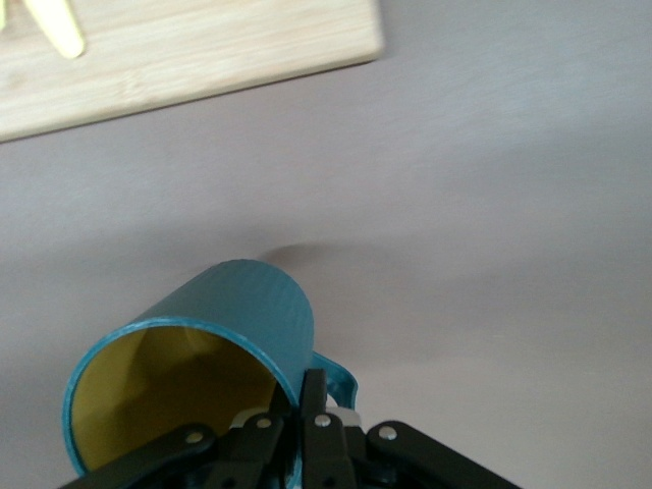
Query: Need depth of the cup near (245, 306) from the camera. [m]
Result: around 0.151m
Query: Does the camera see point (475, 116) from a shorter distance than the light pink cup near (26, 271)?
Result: I can't find the light pink cup in this picture.
